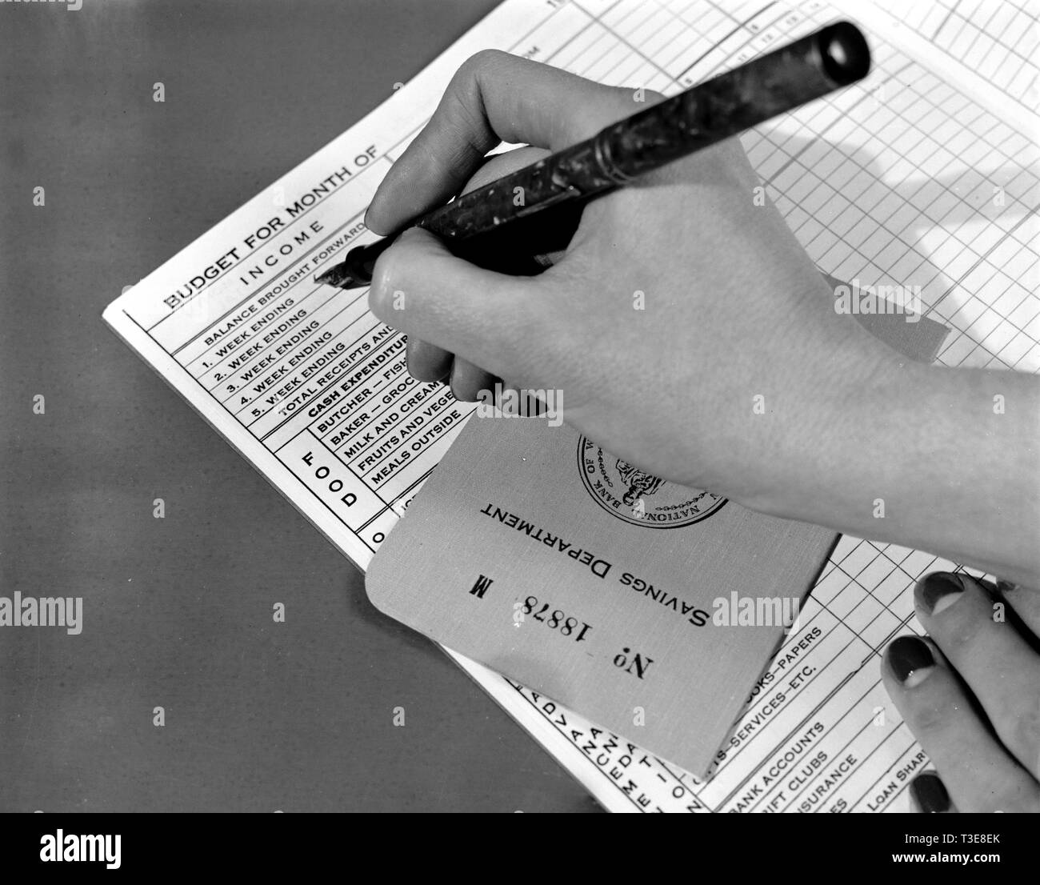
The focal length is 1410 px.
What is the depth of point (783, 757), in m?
0.380
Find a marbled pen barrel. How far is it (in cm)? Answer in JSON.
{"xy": [626, 155], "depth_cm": 32.4}
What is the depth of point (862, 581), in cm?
39.5
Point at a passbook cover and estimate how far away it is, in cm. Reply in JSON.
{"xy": [606, 577], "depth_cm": 39.2}
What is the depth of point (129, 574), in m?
0.409
